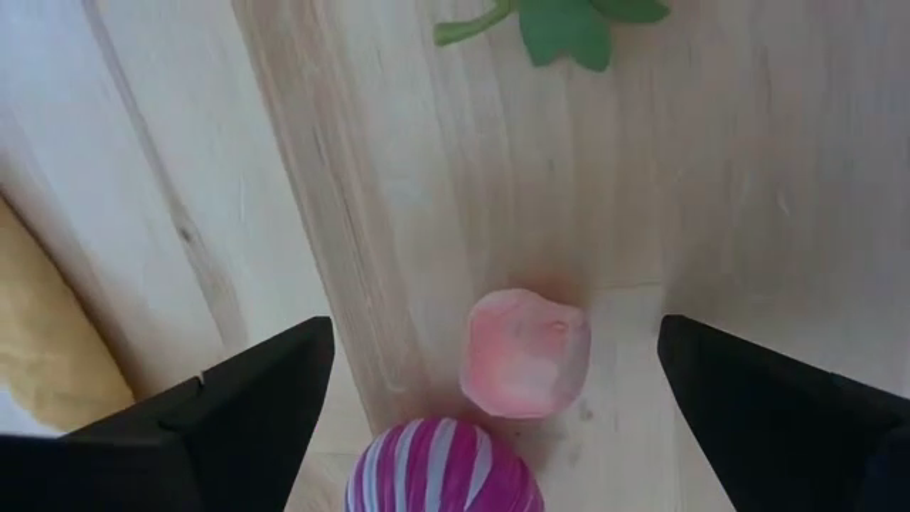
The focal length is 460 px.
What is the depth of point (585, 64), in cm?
9.5
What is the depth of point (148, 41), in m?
0.122
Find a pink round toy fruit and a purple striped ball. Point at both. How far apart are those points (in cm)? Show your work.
Pink round toy fruit: pixel (529, 333), depth ≈ 10.1 cm
Purple striped ball: pixel (434, 467), depth ≈ 11.2 cm
Difference in the image plane ≈ 4.1 cm
Depth difference = 11.2 - 10.1 = 1.1 cm
Straight-line distance = sqrt(difference in the image plane^2 + depth difference^2) = sqrt(4.1^2 + 1.1^2) = 4.2 cm
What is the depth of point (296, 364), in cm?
8.7
